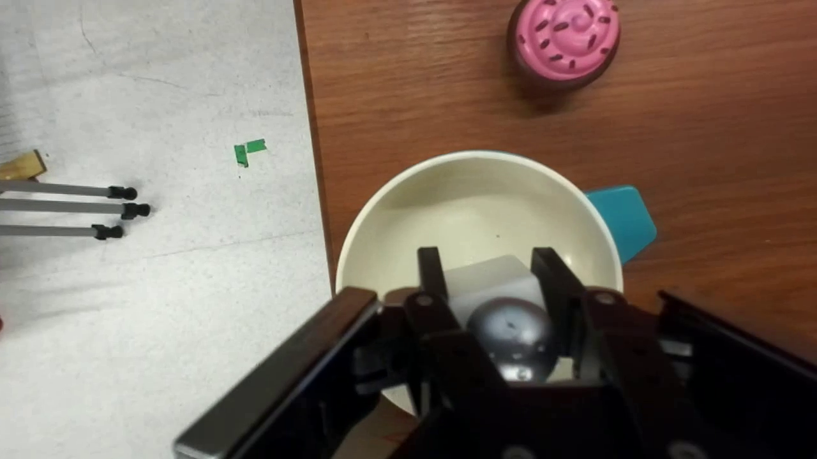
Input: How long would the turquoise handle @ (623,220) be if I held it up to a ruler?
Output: Somewhere around 3.0 cm.
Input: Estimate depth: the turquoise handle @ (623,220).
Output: 19.8 cm from the camera.
